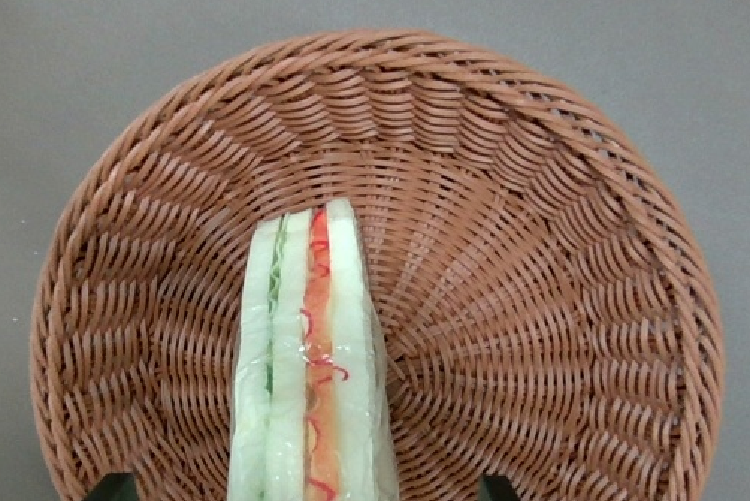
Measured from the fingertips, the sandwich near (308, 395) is 1.6in away.
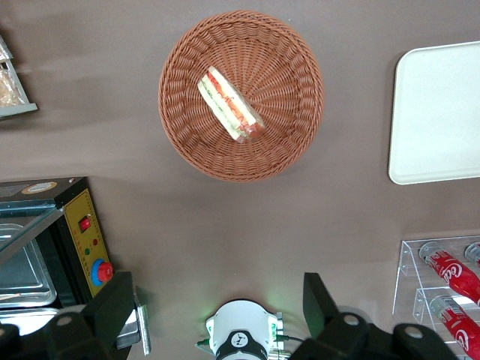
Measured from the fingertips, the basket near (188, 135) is 17.3in away.
